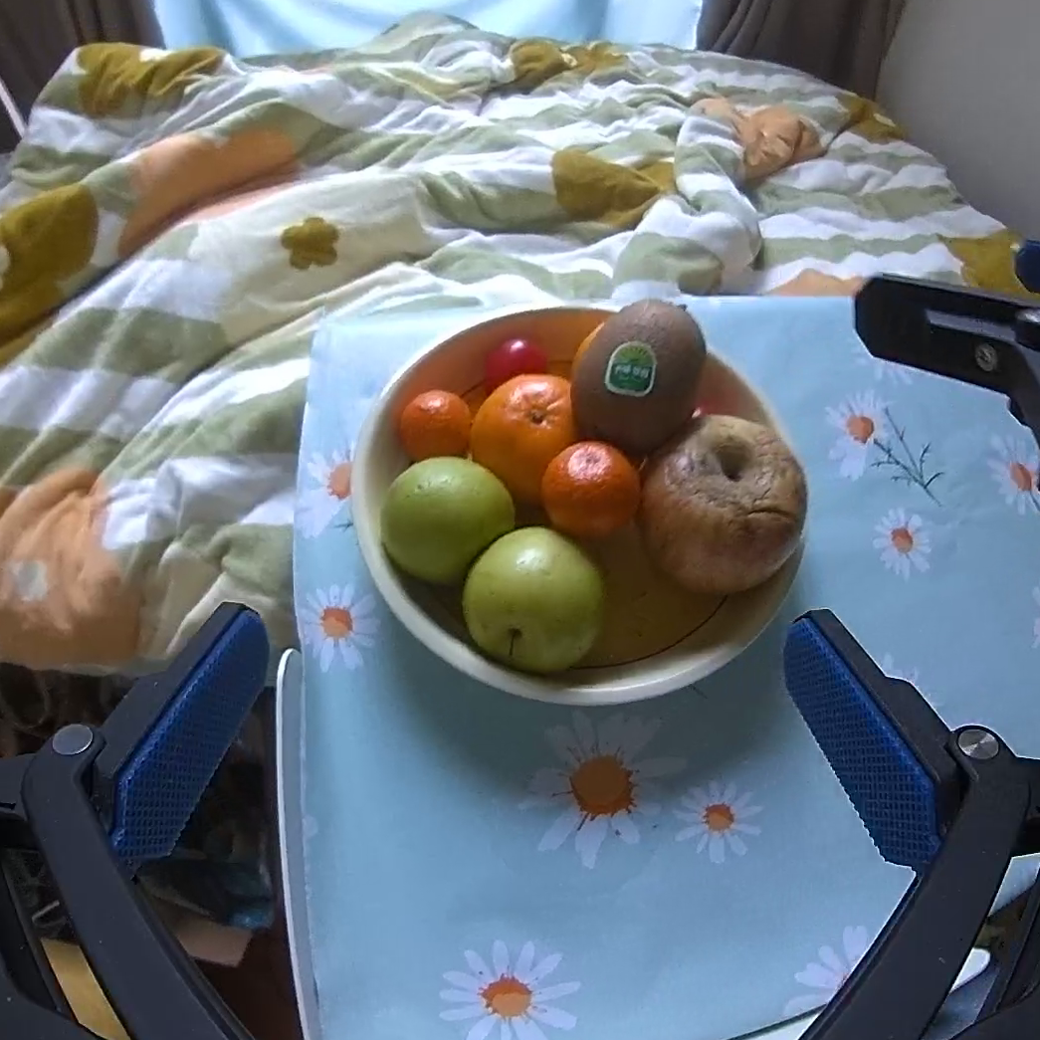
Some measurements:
To grasp the kiwi, what opening width is needed in meters? Roughly is fine.
0.05
Which is closer: the light blue daisy-print cloth, the cream fruit bowl?
light blue daisy-print cloth
Find the distance between the kiwi and the camera. (in meters) Roughly is fine.
0.23
camera to the wrinkled brown apple distance pls
(in meters) Roughly is fine.
0.21
